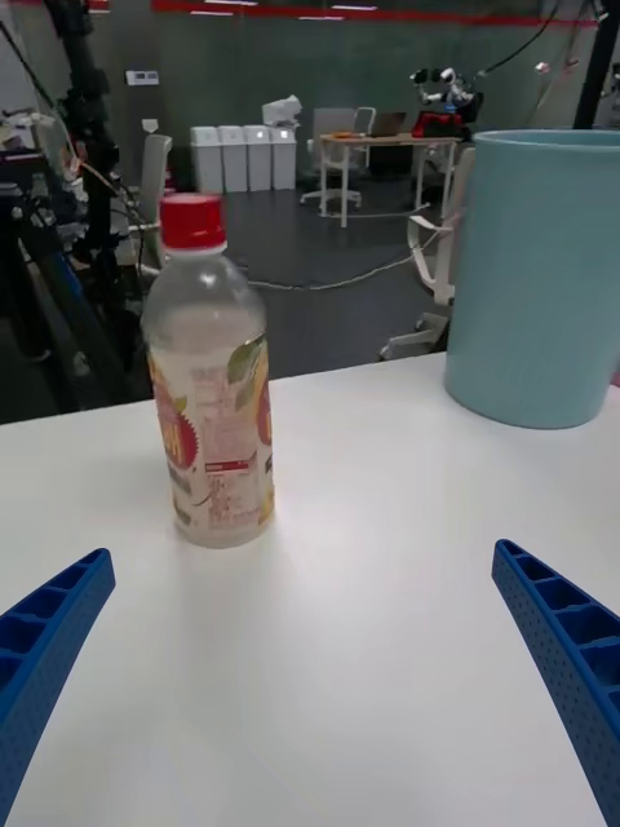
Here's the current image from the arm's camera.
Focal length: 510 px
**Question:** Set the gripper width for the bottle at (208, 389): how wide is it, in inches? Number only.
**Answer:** 2.5

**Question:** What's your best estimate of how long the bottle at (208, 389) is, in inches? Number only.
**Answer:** 8.1

